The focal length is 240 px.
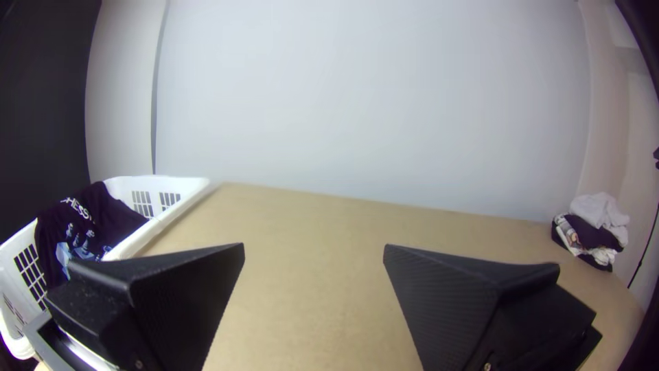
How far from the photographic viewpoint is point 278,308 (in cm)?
23.2

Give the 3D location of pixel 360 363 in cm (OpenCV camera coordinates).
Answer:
(4.4, 15.9, 17.2)

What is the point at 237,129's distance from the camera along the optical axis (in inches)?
25.82

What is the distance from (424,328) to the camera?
0.07 metres

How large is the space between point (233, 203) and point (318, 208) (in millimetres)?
177

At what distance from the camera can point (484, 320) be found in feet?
0.14

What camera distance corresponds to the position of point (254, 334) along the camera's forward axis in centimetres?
19.4

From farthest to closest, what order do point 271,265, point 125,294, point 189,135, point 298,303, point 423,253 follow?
point 189,135 > point 271,265 > point 298,303 > point 423,253 > point 125,294

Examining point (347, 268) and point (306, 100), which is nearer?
point (347, 268)

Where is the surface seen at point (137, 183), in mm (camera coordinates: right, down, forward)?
(-491, -18, 532)

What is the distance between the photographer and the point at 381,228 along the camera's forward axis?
0.43m

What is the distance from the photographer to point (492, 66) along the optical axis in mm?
491

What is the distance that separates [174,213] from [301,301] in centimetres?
26.1

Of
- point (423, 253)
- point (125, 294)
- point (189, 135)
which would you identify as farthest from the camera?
point (189, 135)

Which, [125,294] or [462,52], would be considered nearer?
[125,294]

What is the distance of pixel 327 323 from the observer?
218 mm

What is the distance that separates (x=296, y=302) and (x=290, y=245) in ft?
0.39

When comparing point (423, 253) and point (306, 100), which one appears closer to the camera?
point (423, 253)

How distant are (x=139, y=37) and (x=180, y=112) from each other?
1.357 feet

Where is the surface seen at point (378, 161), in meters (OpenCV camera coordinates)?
(0.181, -0.080, 0.634)

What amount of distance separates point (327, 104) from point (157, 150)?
24.27 inches

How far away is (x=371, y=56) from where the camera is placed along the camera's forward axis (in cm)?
54.3

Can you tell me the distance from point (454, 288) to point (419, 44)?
670 millimetres
